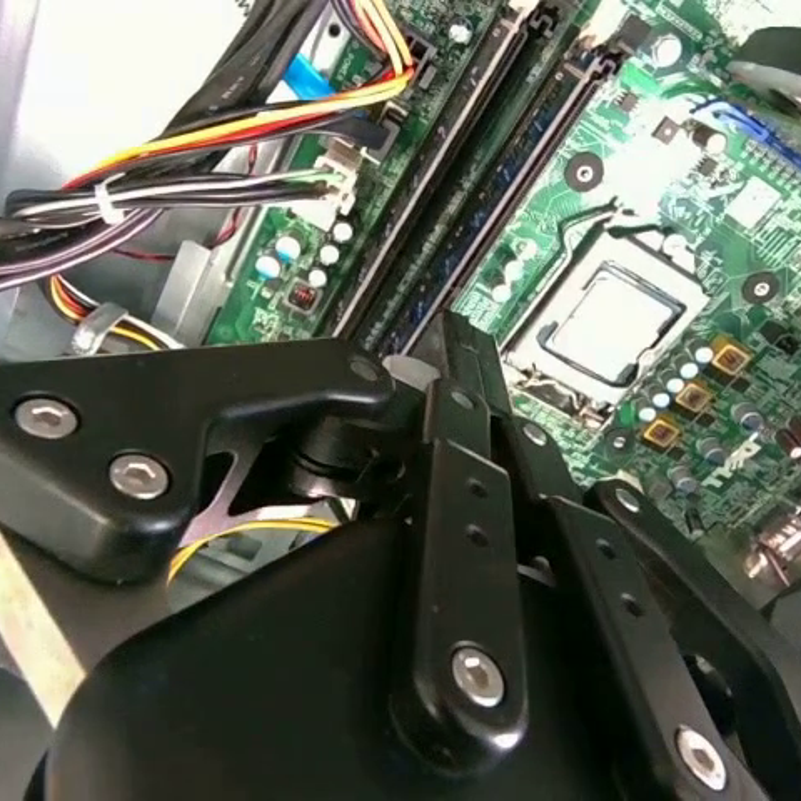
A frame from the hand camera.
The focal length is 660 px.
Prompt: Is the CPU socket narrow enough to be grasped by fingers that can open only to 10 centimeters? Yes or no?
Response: yes

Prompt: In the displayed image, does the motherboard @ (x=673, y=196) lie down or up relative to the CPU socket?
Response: up

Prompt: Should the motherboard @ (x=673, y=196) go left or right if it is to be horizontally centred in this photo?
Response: left

